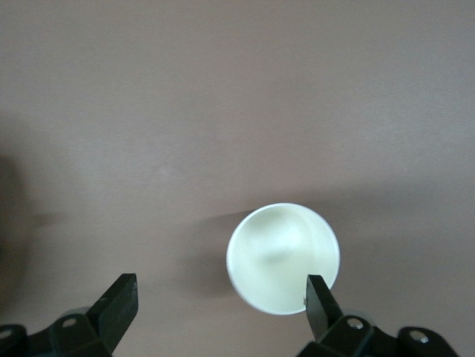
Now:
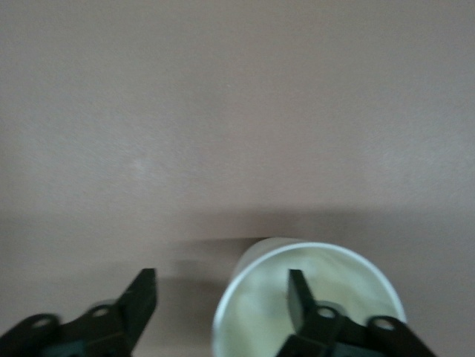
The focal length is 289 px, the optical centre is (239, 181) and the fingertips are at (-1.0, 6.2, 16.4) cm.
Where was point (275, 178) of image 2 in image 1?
[259, 166]
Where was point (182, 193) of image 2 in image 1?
[196, 186]
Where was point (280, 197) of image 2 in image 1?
[264, 179]
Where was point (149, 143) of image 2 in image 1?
[168, 154]
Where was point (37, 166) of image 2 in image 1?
[93, 182]
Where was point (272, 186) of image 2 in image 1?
[257, 172]
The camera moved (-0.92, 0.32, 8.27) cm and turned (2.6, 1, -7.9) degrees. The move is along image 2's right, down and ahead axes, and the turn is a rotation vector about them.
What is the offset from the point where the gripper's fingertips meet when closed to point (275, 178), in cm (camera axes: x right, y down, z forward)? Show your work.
Same point in image 1: (259, 166)
Lens distortion: small
Without the rotation = (259, 166) rotated by (-2.6, -1, 7.9) degrees = (255, 182)
Parallax in x = 255 - 275 = -20 px
Pixels from centre = 255 - 239 = 16 px
Depth = (focal length × move right - pixels from centre × move ahead) / parallax = (289 × (-0.92) - 16 × 8.27) / (-20) = (-265.88 - 132.32) / (-20) = -398.2 / (-20) = 19.9 cm
Right of the camera = (x - centre x) × depth / focal length = (275 - 239) × 19.9 / 289 = 2.5 cm
Down from the camera = (y - centre y) × depth / focal length = (178 - 181) × 19.9 / 289 = -0.2 cm
Offset = (right, down, depth) - fingertips = (2.5, -0.2, 19.9) - (-1.0, 6.2, 16.4) = (3.5, -6.4, 3.5) cm
Between the fingers? no
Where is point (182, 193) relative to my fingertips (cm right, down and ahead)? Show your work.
Same point in image 1: (196, 186)
Lens distortion: small
Without the rotation = (196, 186) rotated by (-2.6, -1, 7.9) degrees = (190, 193)
Parallax in x = 190 - 182 = 8 px, too small to triangulate
Depth ≈ 19.2 cm
Right of the camera = (x - centre x) × depth / focal length = (182 - 239) × 19.2 / 289 = -3.8 cm
Down from the camera = (y - centre y) × depth / focal length = (193 - 181) × 19.2 / 289 = 0.8 cm
Offset = (right, down, depth) - fingertips = (-3.8, 0.8, 19.2) - (-1.0, 6.2, 16.4) = (-2.8, -5.4, 2.8) cm
Between the fingers? no
